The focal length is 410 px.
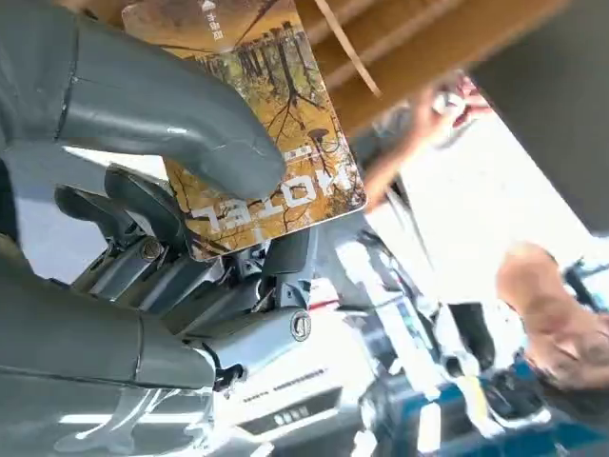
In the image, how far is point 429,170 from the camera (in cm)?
87.5

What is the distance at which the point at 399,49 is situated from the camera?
0.646 feet

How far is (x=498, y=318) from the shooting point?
5.882 feet

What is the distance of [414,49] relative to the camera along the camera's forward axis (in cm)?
19.6

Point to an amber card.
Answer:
(309, 116)

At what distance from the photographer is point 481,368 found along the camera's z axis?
1.762 metres

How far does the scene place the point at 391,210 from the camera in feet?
3.250
